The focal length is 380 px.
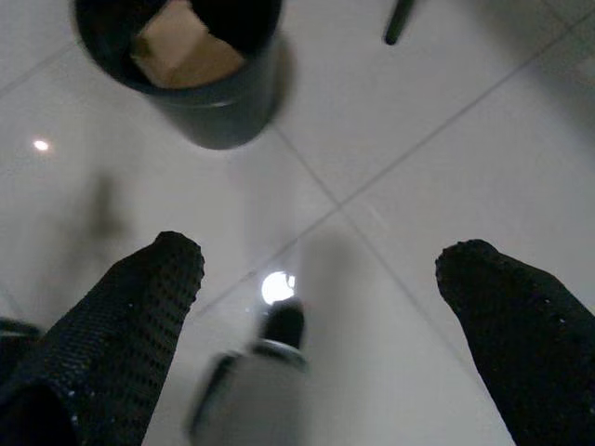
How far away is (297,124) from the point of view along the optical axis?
682 millimetres

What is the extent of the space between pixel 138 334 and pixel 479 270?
0.238ft

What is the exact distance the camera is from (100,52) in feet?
1.481

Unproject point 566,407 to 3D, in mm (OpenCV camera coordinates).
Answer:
(43, 30, 60)

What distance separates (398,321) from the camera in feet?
2.074

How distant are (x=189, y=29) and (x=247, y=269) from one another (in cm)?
39.7

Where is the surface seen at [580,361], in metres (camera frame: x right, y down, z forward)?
(0.045, 0.023, 0.060)

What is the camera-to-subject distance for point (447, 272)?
9.8 centimetres

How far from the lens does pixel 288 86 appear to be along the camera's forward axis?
2.262 ft

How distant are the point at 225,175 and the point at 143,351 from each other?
0.617 metres

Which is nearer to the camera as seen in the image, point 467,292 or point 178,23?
point 467,292

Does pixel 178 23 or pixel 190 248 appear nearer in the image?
pixel 190 248

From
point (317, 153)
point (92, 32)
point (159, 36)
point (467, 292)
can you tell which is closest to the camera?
point (467, 292)

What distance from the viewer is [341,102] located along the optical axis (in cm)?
69.0

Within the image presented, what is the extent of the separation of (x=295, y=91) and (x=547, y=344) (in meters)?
0.676

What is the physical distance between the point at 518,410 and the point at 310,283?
1.896 feet

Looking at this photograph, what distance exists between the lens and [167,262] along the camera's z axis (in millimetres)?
82

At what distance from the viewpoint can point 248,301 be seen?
0.640 meters

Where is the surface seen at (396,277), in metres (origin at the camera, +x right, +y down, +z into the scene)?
(0.168, 0.101, 0.646)

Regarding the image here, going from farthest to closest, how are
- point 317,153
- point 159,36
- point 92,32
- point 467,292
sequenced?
1. point 317,153
2. point 159,36
3. point 92,32
4. point 467,292

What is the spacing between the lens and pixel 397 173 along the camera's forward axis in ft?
2.213

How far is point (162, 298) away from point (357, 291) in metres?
0.590

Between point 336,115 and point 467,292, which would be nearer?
point 467,292
